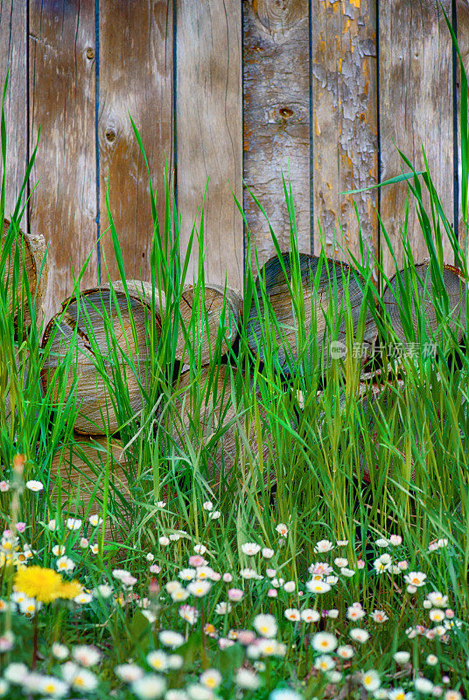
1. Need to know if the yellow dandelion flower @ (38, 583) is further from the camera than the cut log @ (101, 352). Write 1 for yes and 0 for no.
0
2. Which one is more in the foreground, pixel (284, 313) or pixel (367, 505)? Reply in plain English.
Pixel (367, 505), it seems.
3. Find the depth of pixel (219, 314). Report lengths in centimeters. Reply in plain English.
123.3 cm.
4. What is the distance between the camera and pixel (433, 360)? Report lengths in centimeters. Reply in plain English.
It's about 103.3 cm away.
